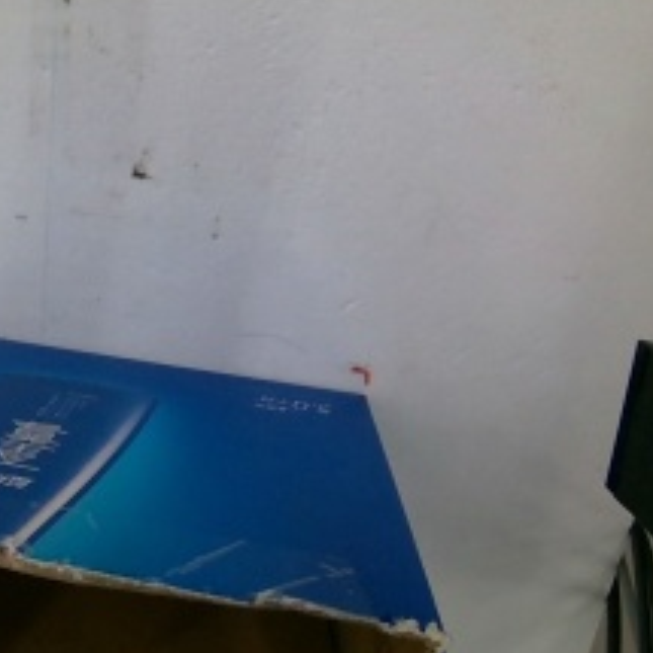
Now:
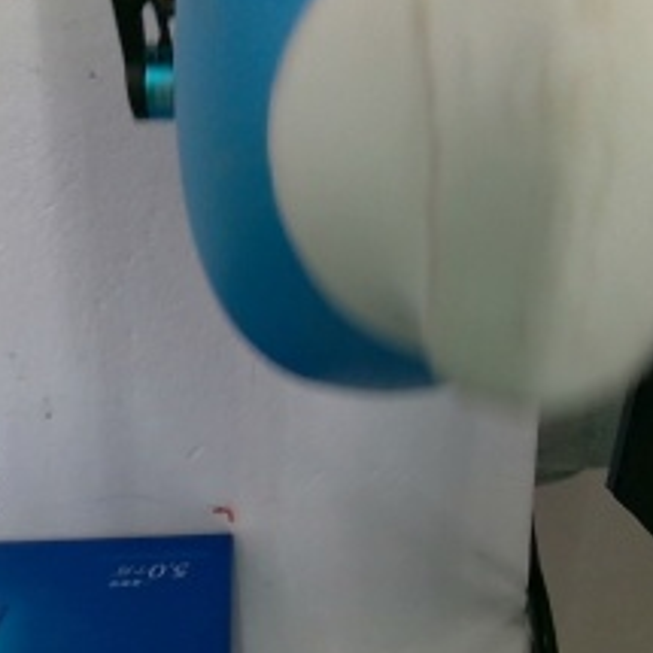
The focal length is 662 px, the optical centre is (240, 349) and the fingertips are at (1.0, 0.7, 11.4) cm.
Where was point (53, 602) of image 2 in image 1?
[204, 408]
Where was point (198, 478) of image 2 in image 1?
[345, 332]
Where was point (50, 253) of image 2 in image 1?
[261, 66]
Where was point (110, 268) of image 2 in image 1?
[318, 95]
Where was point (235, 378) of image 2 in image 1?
[408, 234]
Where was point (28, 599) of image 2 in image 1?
[177, 402]
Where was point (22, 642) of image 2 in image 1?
[172, 437]
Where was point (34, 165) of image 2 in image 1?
out of view
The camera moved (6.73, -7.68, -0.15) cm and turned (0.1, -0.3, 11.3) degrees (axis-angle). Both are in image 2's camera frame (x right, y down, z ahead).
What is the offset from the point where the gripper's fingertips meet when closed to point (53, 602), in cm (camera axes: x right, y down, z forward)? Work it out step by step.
In image 1: (204, 408)
Lens distortion: small
Corrected for the turn = (204, 408) rotated by (-0.1, 0.3, -11.3) degrees = (220, 415)
Shift in y = 415 - 602 = -187 px
Pixels from centre = 415 - 349 = 66 px
Depth = (focal length * move down - pixels from centre * move ahead) / shift = (662 * (-7.68) - 66 * (-0.15)) / (-187) = (-5084.16 - (-9.9)) / (-187) = -5074.26 / (-187) = 27.1 cm
Right of the camera = (x - centre x) * depth / focal length = (53 - 240) * 27.1 / 662 = -7.7 cm
Down from the camera = (y - centre y) * depth / focal length = (602 - 349) * 27.1 / 662 = 10.4 cm
From the fingertips = (right, down, depth) - fingertips = (-7.7, 10.4, 27.1) - (1.0, 0.7, 11.4) = (-8.7, 9.7, 15.7) cm
Would closing now pinch that exact spot? no
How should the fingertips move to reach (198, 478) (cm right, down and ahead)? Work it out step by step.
In image 1: (345, 332)
Lens distortion: small
Corrected for the turn = (345, 332) rotated by (-0.1, 0.3, -11.3) degrees = (343, 313)
Shift in y = 313 - 478 = -165 px
Pixels from centre = 313 - 349 = -36 px
Depth = (focal length * move down - pixels from centre * move ahead) / shift = (662 * (-7.68) - (-36) * (-0.15)) / (-165) = (-5084.16 - 5.4) / (-165) = -5089.56 / (-165) = 30.8 cm
Right of the camera = (x - centre x) * depth / focal length = (198 - 240) * 30.8 / 662 = -2.0 cm
Down from the camera = (y - centre y) * depth / focal length = (478 - 349) * 30.8 / 662 = 6.0 cm
From the fingertips = (right, down, depth) - fingertips = (-2.0, 6.0, 30.8) - (1.0, 0.7, 11.4) = (-3.0, 5.3, 19.4) cm
Would closing now pinch that exact spot? no
